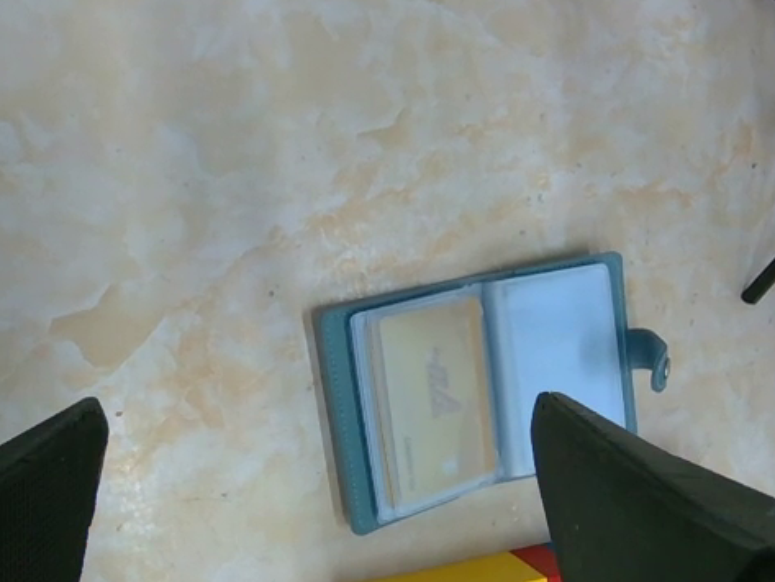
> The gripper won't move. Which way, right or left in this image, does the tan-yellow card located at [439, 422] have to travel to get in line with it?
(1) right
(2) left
2
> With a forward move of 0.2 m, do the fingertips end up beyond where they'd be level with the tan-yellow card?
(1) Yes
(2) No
1
